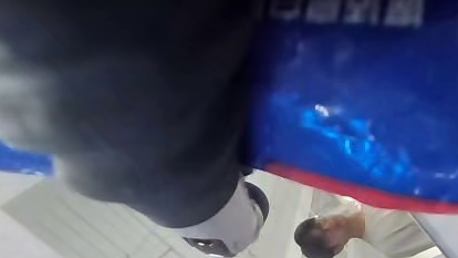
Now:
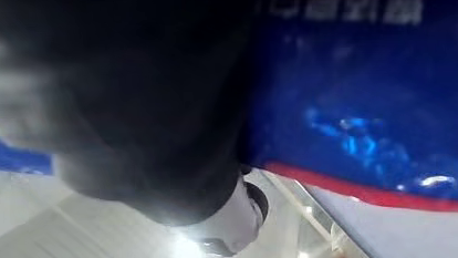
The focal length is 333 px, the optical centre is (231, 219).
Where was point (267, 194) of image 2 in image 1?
hidden
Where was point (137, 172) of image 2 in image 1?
on the gripper
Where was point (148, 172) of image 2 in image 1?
on the gripper
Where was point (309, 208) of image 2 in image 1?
hidden
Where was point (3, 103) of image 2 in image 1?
on the gripper
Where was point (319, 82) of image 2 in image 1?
on the gripper
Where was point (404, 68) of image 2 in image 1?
on the gripper
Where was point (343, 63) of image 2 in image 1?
on the gripper
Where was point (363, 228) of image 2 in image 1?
hidden
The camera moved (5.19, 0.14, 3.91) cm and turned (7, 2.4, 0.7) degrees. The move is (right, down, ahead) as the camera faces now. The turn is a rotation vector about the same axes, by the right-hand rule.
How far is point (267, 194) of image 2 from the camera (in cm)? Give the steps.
Match in image 1: hidden, so can't triangulate
Depth by eye ≈ 41.7 cm
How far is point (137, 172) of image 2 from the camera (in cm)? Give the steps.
Match in image 1: it moves with the camera, so can't triangulate
Depth by eye ≈ 6.9 cm
